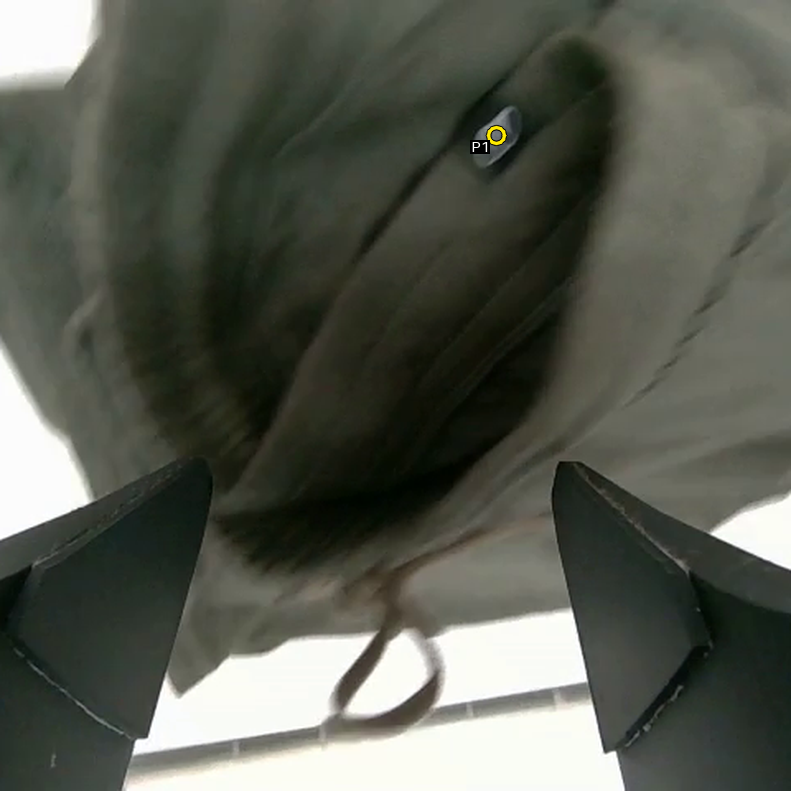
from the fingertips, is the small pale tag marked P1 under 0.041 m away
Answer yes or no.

No

